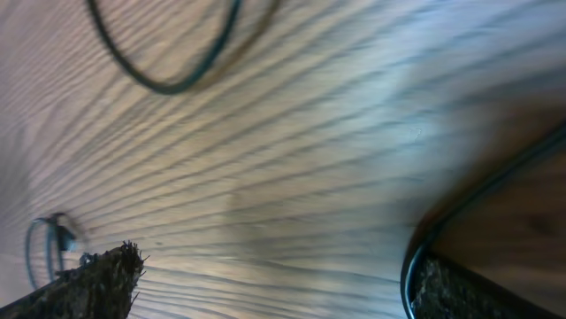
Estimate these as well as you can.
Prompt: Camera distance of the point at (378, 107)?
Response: That's 97 millimetres.

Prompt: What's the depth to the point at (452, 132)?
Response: Somewhere near 87 millimetres.

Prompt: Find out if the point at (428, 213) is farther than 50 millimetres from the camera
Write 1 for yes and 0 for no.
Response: 1

